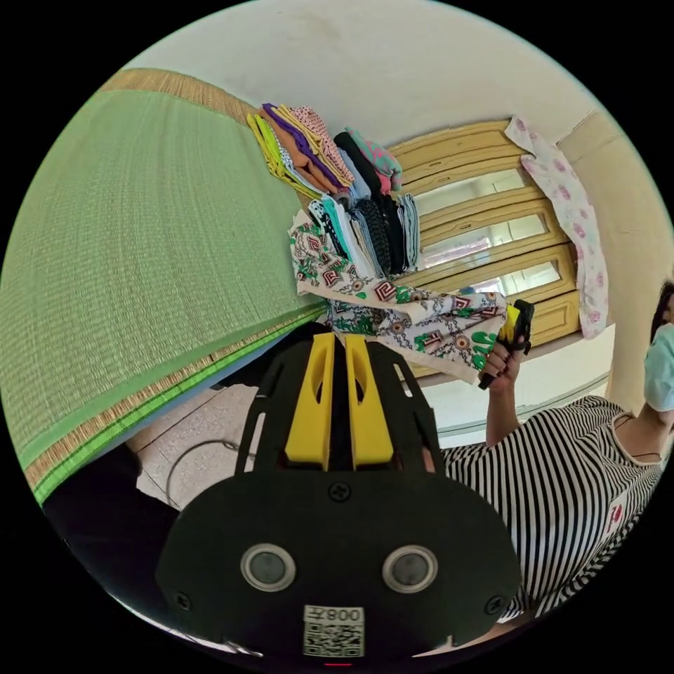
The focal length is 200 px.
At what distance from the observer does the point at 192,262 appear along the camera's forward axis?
0.782 feet

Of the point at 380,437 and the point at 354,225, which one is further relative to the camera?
the point at 354,225

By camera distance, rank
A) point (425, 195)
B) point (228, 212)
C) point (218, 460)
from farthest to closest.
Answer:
point (425, 195) → point (218, 460) → point (228, 212)

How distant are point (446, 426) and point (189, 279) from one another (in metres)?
2.306

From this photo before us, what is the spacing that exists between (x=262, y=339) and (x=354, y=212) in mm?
906

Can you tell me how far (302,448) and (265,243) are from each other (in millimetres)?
450

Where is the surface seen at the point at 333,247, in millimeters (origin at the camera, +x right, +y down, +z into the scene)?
(-23, -340, 650)

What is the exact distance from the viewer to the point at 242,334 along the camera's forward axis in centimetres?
30.0

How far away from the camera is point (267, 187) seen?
43.8 cm

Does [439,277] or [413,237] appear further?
[439,277]

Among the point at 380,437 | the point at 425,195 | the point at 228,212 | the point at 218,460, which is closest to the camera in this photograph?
the point at 380,437

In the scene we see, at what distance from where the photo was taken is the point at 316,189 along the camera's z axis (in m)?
0.631

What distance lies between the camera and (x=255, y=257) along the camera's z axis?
1.182ft

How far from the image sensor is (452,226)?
42.89 inches

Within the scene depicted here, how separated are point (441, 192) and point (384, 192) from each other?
527 mm

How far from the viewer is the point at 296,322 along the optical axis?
423 millimetres

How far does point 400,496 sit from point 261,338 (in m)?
0.332

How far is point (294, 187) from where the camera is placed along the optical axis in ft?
1.876

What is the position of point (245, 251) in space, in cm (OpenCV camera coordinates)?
(-18.8, -18.2, 34.0)

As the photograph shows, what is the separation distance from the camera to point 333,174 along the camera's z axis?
57.1 cm

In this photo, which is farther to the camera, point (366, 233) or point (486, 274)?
point (486, 274)

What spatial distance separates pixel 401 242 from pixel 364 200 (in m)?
0.302

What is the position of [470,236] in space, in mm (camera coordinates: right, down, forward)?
(917, -757, 1101)
